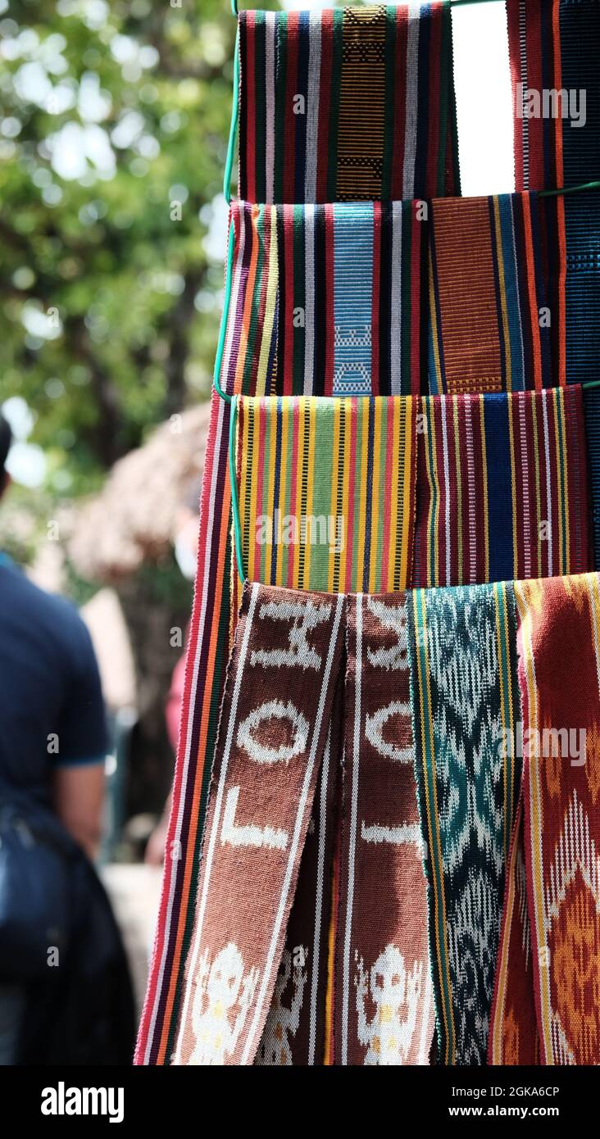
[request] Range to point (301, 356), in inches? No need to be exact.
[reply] The depth is 78 inches.
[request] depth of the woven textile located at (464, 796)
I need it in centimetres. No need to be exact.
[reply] Roughly 183 centimetres.
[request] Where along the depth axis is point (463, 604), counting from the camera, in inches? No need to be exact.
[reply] Around 74 inches.
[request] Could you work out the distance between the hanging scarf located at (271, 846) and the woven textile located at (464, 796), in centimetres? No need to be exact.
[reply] That's roughly 21 centimetres.
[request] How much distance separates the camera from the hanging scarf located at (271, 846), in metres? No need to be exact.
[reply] Roughly 1.85 metres.
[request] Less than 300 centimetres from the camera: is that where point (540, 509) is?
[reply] Yes.
